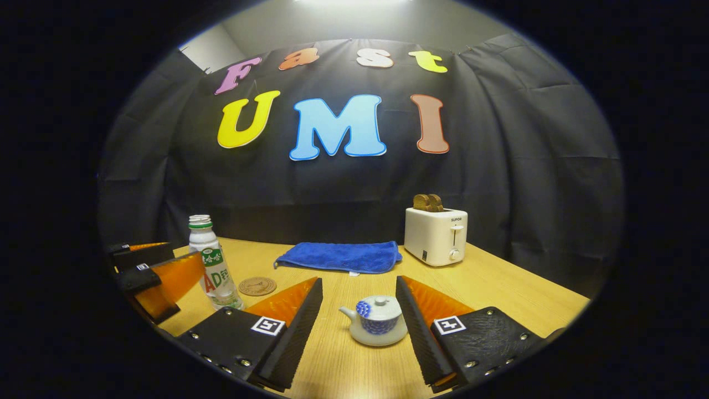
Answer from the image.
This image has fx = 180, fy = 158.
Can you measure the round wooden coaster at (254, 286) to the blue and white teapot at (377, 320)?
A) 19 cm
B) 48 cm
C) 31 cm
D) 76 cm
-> C)
